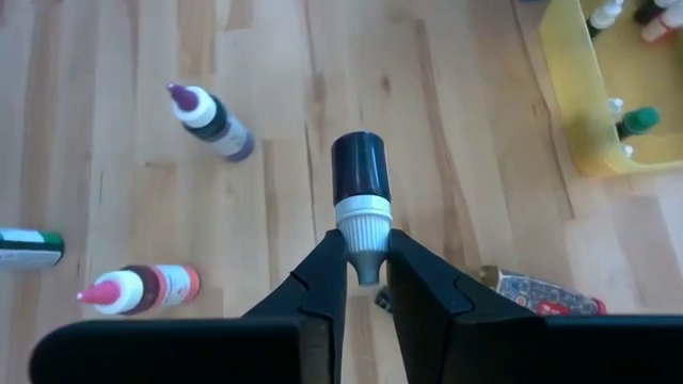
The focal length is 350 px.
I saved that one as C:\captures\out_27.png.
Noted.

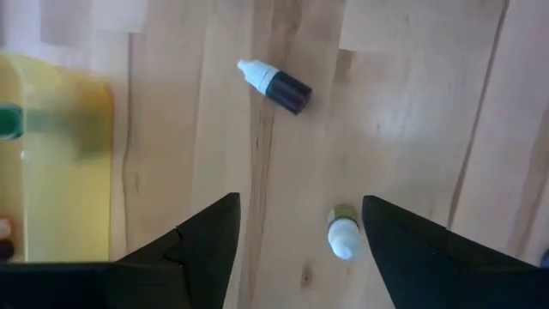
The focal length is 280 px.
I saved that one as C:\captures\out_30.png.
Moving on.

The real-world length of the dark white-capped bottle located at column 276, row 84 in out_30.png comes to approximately 5.0cm.
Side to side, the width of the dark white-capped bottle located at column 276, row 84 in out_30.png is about 1.8cm.
